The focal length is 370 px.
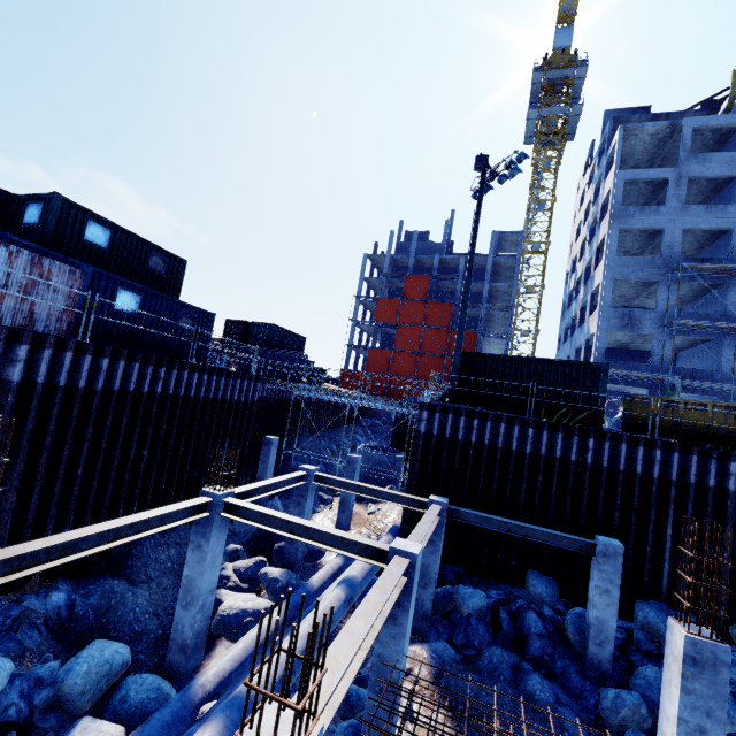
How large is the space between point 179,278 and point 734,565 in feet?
81.0

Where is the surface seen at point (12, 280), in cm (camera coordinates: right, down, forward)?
(-1008, -249, 1042)

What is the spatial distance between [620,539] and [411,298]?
46306 mm

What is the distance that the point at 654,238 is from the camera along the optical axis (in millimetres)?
29594

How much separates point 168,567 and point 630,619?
15.6m

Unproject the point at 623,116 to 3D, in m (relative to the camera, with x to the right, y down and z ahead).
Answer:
(22.95, -22.53, 33.00)

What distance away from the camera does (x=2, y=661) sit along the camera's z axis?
6.59 m

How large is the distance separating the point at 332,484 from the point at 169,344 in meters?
9.13

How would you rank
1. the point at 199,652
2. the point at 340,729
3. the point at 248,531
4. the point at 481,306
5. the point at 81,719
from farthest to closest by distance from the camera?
the point at 481,306, the point at 248,531, the point at 199,652, the point at 340,729, the point at 81,719

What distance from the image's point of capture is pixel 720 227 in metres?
26.1

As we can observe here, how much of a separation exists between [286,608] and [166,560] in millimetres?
11779

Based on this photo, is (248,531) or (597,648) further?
(248,531)

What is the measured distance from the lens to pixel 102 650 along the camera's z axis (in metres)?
7.73

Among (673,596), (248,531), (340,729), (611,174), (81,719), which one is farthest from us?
(611,174)

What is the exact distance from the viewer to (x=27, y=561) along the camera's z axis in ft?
18.4

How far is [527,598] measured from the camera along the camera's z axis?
12.5 meters

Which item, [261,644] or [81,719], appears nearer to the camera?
[81,719]

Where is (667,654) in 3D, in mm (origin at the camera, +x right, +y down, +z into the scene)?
(5183, 4964, 6367)

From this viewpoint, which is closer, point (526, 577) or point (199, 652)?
point (199, 652)

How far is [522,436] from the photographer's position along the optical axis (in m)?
14.0

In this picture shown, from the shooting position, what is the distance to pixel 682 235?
2850cm

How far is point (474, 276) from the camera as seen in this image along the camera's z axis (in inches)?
2338

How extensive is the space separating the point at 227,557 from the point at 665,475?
622 inches
